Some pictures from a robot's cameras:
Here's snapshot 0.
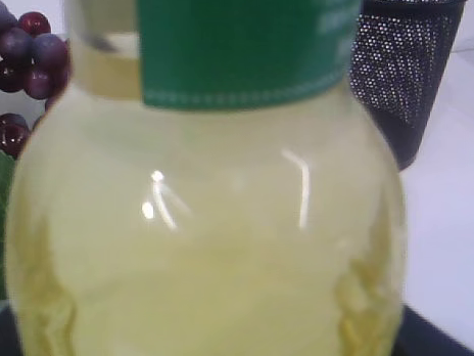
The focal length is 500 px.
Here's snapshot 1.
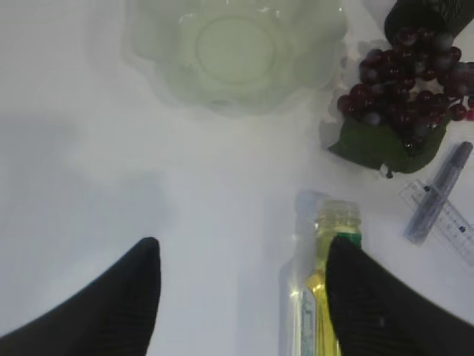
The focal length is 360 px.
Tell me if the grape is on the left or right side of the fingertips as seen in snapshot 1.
Right
